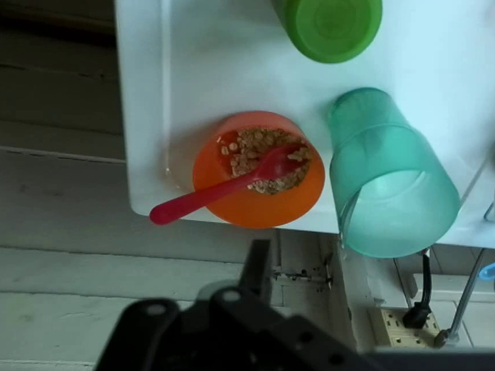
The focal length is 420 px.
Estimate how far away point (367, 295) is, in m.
0.640
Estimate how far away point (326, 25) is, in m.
0.246
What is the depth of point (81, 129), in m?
0.923
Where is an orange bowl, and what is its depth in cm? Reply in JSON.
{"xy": [256, 210], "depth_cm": 42.6}
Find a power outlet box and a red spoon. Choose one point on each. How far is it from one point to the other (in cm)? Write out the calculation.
Power outlet box: at (394, 335), depth ≈ 55.0 cm
Red spoon: at (276, 165), depth ≈ 39.5 cm
Difference in the image plane ≈ 25.1 cm
Depth difference = 55.0 − 39.5 = 15.5 cm
Total distance = √(difference in the image plane² + depth difference²) = √(25.1² + 15.5²) = 29.5 cm
